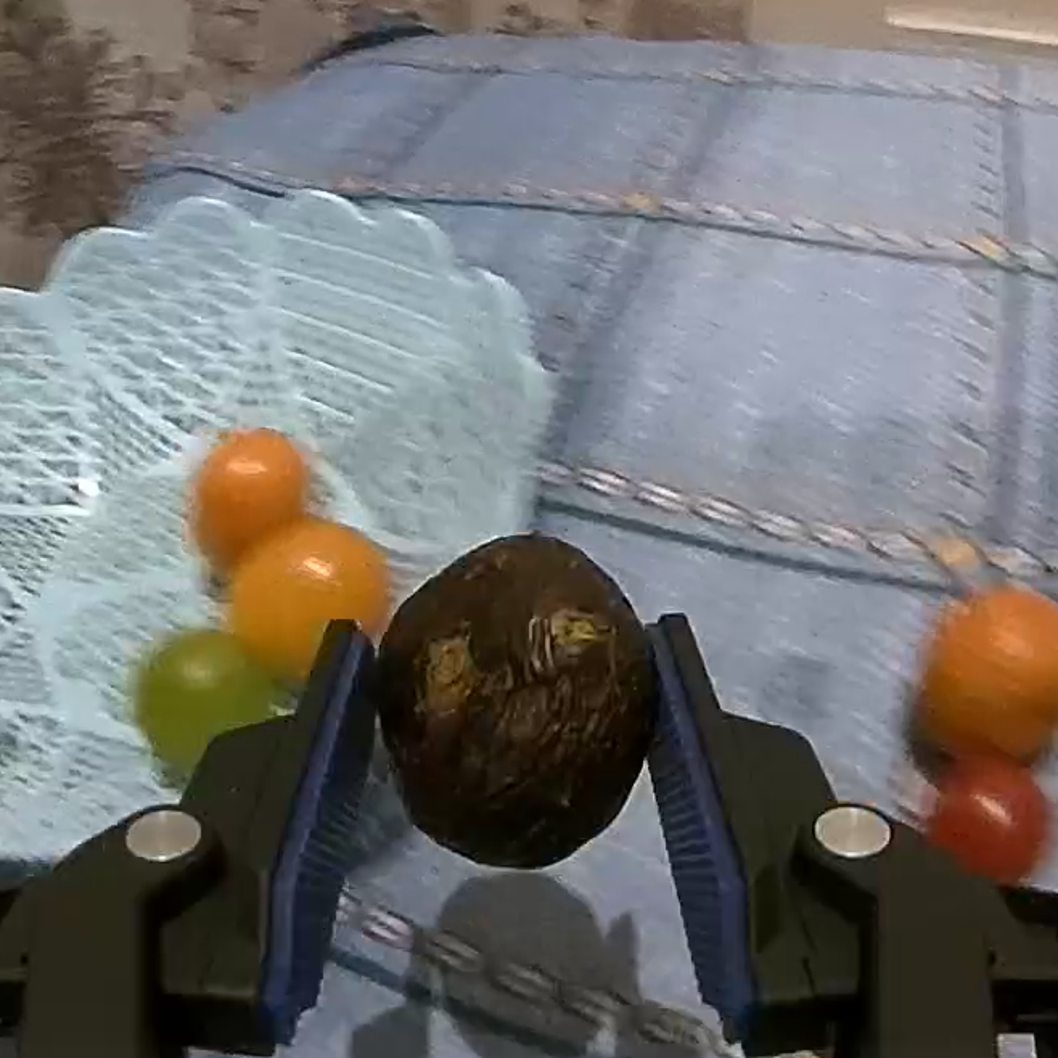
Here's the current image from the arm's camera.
width of the dark brown fruit at [512, 685] in scene (centimeters):
3.1
closer: the round orange at [1002, 679] or the dark brown fruit at [512, 685]:
dark brown fruit
